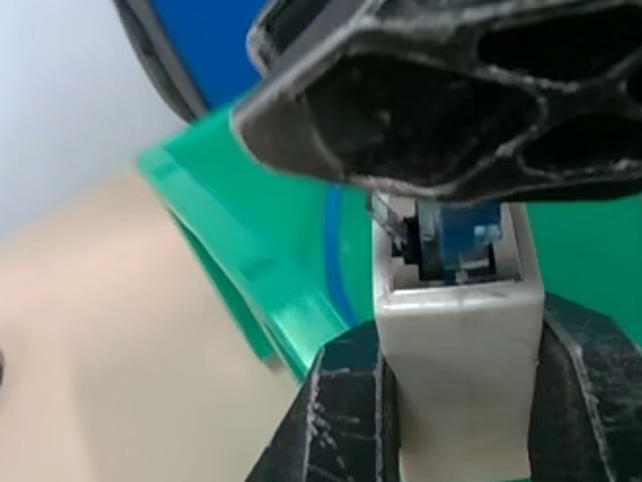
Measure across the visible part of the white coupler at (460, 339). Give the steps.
Real size ≈ 1.7 cm
Endpoints: (383, 342), (542, 336)
Size in pixels = sqrt((542 - 383)^2 + (342 - 336)^2) = 159 px
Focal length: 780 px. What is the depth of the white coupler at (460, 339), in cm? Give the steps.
Depth = focal length * real size / size in pixels = 780 * 1.7 / 159 = 8.3 cm
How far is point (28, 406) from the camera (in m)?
0.332
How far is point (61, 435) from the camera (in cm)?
29.8
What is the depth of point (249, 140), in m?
0.064
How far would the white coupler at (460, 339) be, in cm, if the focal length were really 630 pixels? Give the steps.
Depth = focal length * real size / size in pixels = 630 * 1.7 / 159 = 6.7 cm
